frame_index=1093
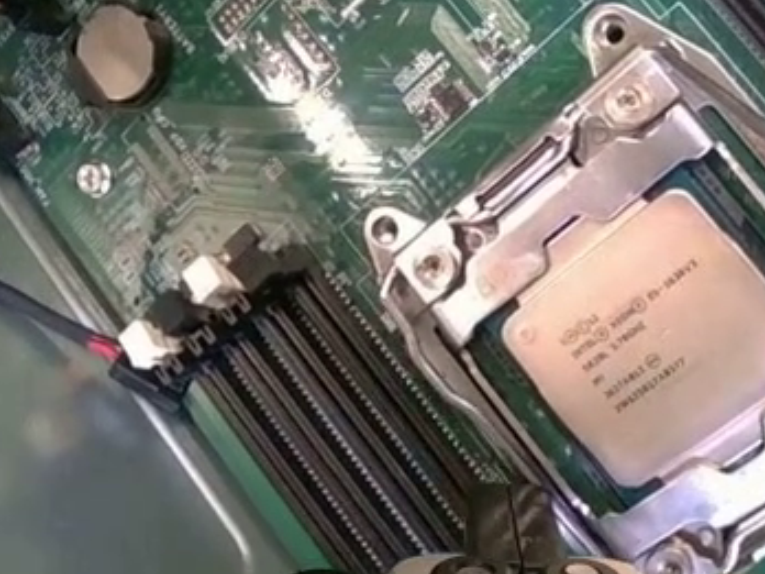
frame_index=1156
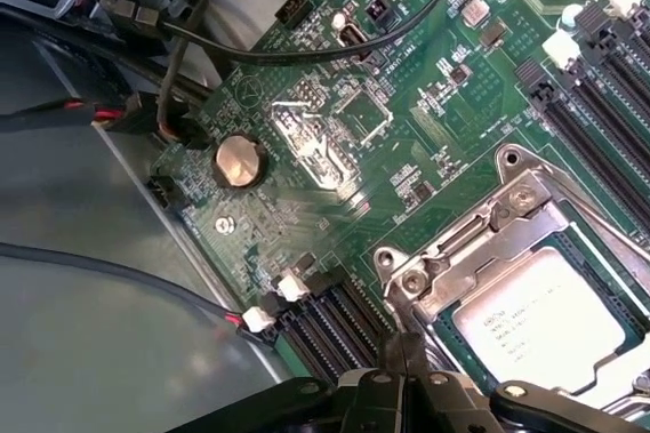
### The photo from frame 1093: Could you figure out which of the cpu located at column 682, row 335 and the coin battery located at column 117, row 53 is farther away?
coin battery

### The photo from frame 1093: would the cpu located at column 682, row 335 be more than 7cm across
Nope.

